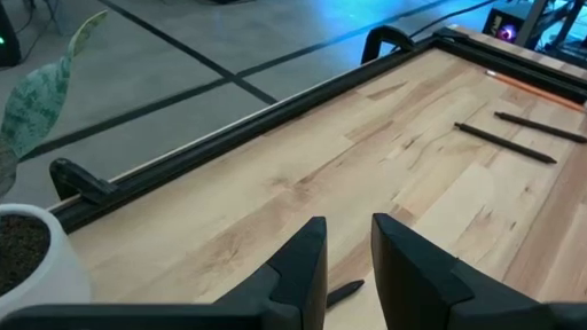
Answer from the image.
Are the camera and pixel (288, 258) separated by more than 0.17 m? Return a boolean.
false
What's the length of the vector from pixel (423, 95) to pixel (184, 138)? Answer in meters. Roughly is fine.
1.4
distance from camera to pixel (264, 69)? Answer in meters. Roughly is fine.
2.5
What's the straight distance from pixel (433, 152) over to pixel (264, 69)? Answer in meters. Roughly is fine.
2.1
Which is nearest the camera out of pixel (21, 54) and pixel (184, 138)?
pixel (184, 138)
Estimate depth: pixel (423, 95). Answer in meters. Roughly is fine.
0.6
